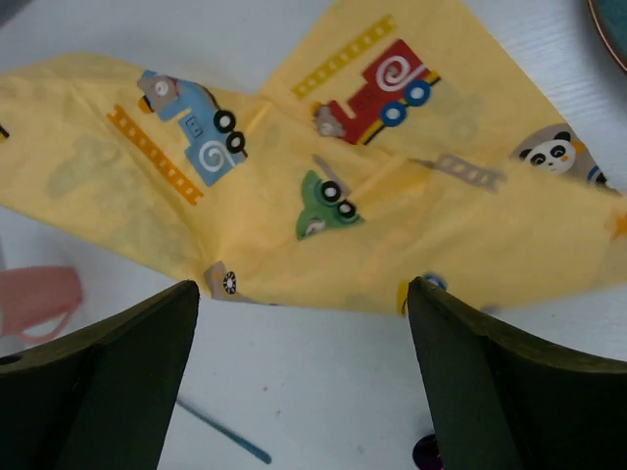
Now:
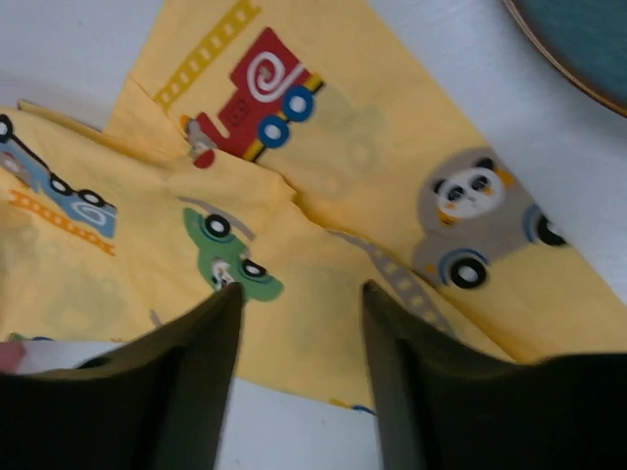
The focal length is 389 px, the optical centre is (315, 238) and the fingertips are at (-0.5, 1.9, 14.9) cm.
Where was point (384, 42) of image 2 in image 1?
[491, 51]
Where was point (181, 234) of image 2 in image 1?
[292, 191]
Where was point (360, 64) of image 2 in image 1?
[470, 65]
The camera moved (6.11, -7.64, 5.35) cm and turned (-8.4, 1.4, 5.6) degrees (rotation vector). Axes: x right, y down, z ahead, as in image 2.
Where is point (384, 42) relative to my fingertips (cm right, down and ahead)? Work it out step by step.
In image 1: (491, 51)
Lens distortion: small
Without the rotation = (491, 51) rotated by (8.4, -1.4, -5.6) degrees = (472, -40)
Parallax in x = 472 - 384 = 88 px
Pixels from centre = 472 - 315 = 157 px
Depth = (focal length × move right - pixels from centre × move ahead) / parallax = (389 × 6.11 - 157 × 5.35) / 88 = (2376.79 - 839.95) / 88 = 1536.84 / 88 = 17.5 cm
Right of the camera = (x - centre x) × depth / focal length = (384 - 315) × 17.5 / 389 = 3.1 cm
Down from the camera = (y - centre y) × depth / focal length = (42 - 238) × 17.5 / 389 = -8.8 cm
From the fingertips = (right, down, depth) - fingertips = (3.1, -8.8, 17.5) - (-0.5, 1.9, 14.9) = (3.6, -10.7, 2.6) cm
Would the fingertips close on that exact spot? no
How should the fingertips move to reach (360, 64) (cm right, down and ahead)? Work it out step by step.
In image 1: (470, 65)
Lens distortion: small
Without the rotation = (470, 65) rotated by (8.4, -1.4, -5.6) degrees = (450, -22)
Parallax in x = 450 - 360 = 90 px
Pixels from centre = 450 - 315 = 135 px
Depth = (focal length × move right - pixels from centre × move ahead) / parallax = (389 × 6.11 - 135 × 5.35) / 90 = (2376.79 - 722.25) / 90 = 1654.54 / 90 = 18.4 cm
Right of the camera = (x - centre x) × depth / focal length = (360 - 315) × 18.4 / 389 = 2.1 cm
Down from the camera = (y - centre y) × depth / focal length = (64 - 238) × 18.4 / 389 = -8.2 cm
From the fingertips = (right, down, depth) - fingertips = (2.1, -8.2, 18.4) - (-0.5, 1.9, 14.9) = (2.6, -10.1, 3.5) cm
Would the fingertips close on that exact spot? no
